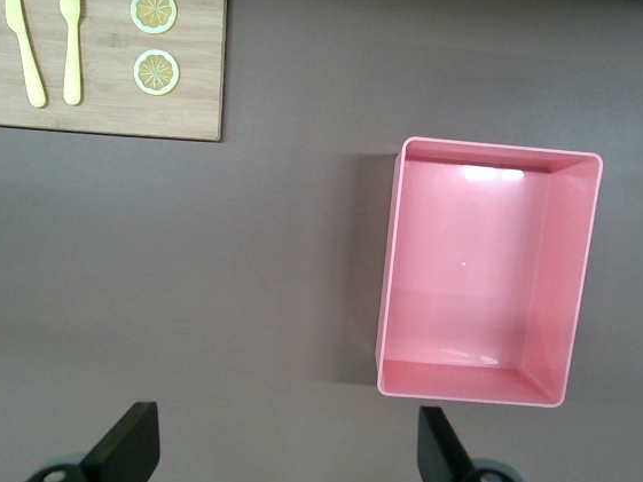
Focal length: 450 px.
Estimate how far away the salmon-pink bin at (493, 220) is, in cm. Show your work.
Actual size ~ 24.9 cm
Edges: (385, 263), (582, 283)
Size in pixels = sqrt((582 - 385)**2 + (283 - 263)**2) = 198 px
Depth = focal length * actual size / size in pixels = 450 * 24.9 / 198 = 56.6 cm
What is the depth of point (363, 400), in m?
0.661
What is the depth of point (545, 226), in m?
0.626
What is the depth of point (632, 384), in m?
0.658
